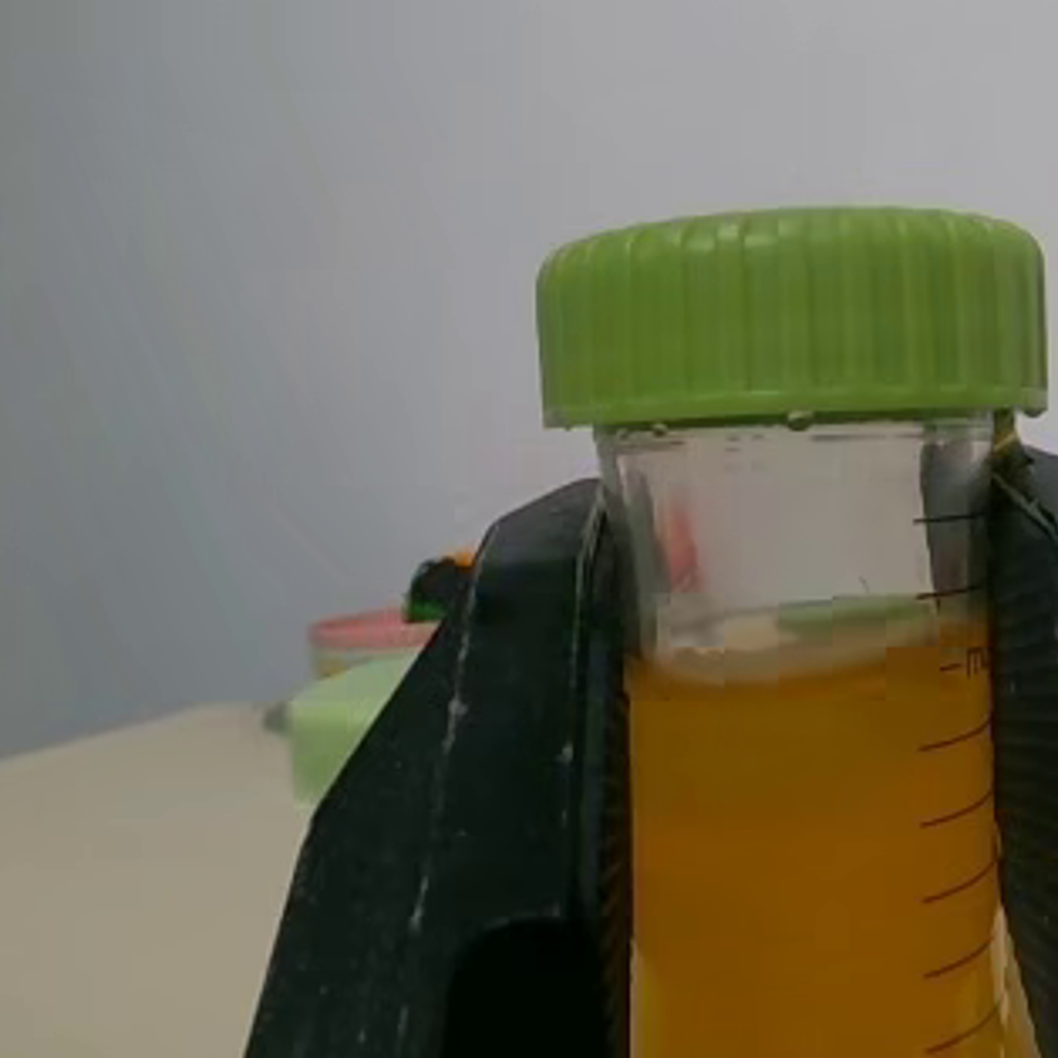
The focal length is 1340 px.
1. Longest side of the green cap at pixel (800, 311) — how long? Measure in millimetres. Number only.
32
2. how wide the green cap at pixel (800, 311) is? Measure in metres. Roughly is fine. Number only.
0.01
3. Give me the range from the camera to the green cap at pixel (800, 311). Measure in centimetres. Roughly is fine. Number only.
8
